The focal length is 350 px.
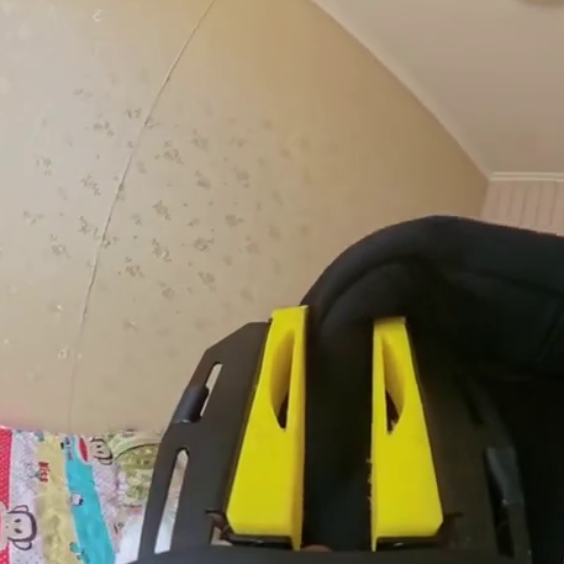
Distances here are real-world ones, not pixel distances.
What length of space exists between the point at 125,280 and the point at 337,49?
1643 mm

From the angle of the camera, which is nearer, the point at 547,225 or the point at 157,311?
the point at 157,311

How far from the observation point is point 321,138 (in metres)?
1.786

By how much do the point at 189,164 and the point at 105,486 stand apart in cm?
137.3

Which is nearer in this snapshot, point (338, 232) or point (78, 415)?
point (78, 415)

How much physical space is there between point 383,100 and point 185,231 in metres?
1.431

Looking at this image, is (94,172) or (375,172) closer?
(94,172)

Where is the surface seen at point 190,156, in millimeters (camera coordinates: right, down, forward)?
(-413, -554, 1480)

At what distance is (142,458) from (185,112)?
1.495 meters

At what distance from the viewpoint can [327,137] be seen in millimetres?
1800

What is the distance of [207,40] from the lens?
140.0 cm

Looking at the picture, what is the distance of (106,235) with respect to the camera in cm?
136.3

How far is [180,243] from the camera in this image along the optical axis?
1529 mm

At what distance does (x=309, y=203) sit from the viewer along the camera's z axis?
5.949 feet

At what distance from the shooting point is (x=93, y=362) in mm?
1398

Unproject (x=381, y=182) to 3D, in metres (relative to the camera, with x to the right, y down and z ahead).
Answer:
(0.599, -0.627, 2.039)

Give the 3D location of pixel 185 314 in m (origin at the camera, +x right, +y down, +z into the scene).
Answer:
(-0.450, 0.142, 1.590)

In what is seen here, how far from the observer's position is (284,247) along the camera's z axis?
5.859 ft

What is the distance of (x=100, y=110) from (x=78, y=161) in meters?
0.222

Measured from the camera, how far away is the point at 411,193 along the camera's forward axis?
2.188 meters

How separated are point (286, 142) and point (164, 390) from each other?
134.4 cm
